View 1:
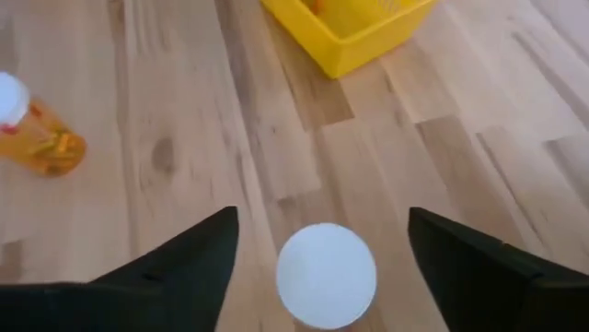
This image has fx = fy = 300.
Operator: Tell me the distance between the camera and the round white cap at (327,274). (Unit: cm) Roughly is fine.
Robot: Approximately 13 centimetres.
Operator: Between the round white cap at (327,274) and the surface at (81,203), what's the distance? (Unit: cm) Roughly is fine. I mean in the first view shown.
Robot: Approximately 19 centimetres.
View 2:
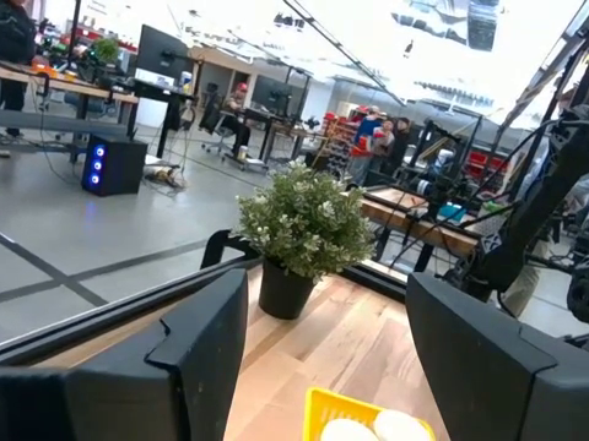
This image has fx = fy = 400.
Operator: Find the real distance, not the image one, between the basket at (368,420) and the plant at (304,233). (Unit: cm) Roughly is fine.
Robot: Approximately 23 centimetres.
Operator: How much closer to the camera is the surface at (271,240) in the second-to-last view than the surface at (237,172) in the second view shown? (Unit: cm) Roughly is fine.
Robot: 491 centimetres.
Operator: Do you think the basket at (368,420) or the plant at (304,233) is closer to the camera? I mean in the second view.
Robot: The basket.
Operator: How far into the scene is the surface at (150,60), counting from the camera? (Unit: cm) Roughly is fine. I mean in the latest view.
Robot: Approximately 359 centimetres.
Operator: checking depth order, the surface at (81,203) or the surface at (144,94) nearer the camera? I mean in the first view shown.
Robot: The surface at (81,203).
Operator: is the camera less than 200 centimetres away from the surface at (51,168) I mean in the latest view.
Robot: No.
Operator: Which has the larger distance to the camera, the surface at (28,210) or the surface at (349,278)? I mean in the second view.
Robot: The surface at (28,210).
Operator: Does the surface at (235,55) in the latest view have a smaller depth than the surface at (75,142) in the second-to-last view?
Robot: No.
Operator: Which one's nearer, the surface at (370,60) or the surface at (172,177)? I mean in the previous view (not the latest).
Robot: The surface at (172,177).
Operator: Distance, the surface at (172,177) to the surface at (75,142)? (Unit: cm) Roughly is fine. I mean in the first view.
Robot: Approximately 8 centimetres.
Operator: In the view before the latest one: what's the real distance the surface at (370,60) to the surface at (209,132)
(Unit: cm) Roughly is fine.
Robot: Approximately 16 centimetres.
